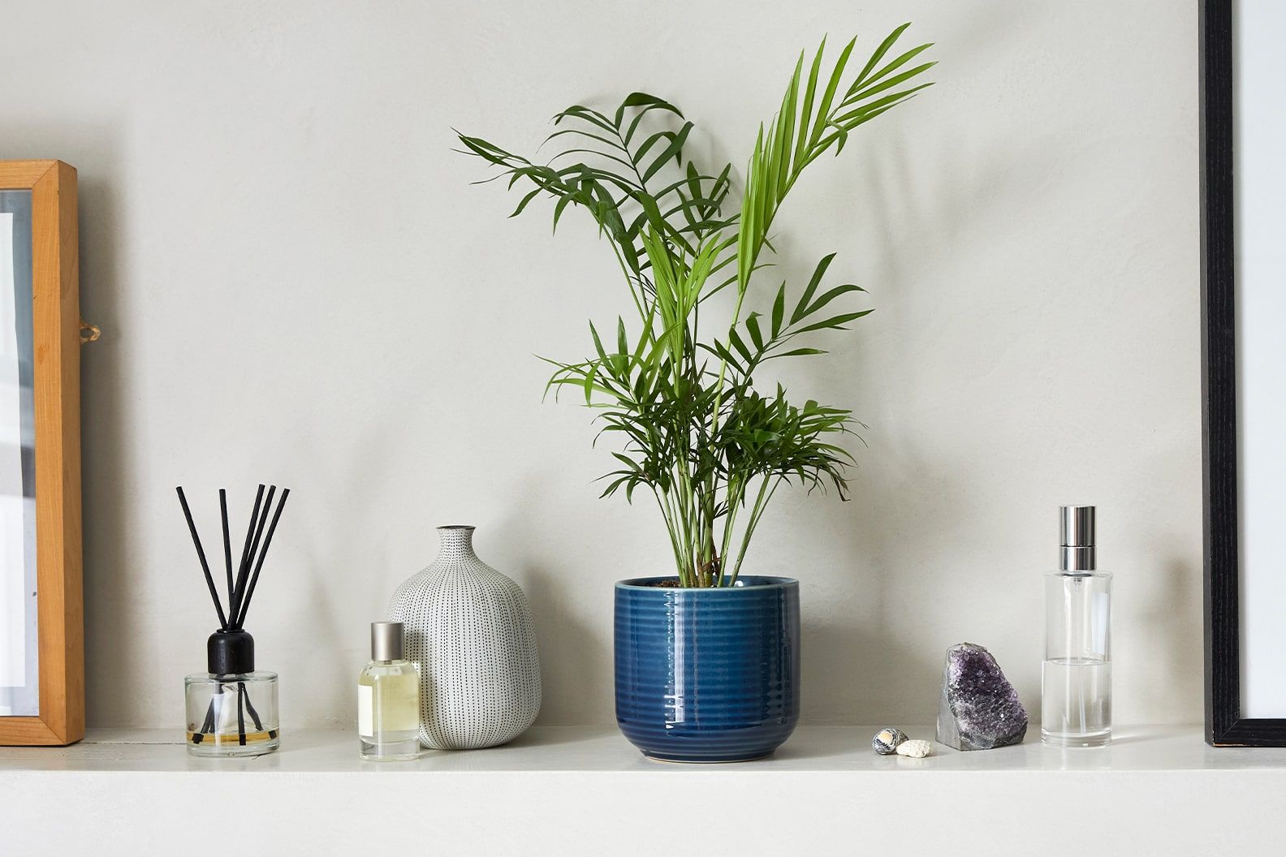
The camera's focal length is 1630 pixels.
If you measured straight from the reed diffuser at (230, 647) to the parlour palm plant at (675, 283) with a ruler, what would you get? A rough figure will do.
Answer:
0.4 m.
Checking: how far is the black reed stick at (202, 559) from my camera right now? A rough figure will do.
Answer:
1.2 m.
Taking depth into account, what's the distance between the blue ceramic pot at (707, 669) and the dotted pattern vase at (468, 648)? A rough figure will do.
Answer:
0.2 m.
